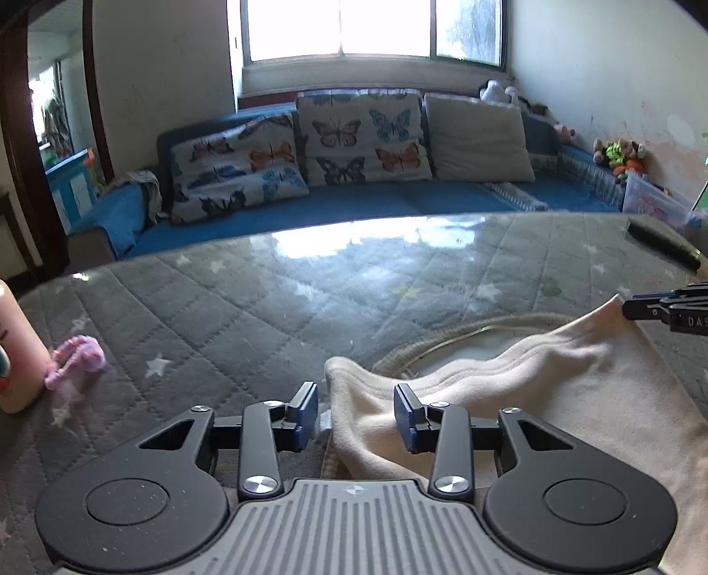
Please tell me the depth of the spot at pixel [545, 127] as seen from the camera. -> Looks like 1.53 m.
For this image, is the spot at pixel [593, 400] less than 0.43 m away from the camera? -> Yes
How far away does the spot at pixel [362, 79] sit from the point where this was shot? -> That's 1.86 m.
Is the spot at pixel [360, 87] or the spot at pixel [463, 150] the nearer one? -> Pretty sure it's the spot at pixel [463, 150].
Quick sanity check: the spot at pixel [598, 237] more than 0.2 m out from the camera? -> Yes
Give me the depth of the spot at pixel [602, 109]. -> 1.29 m.
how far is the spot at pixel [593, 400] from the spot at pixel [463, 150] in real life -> They're about 1.59 m apart.
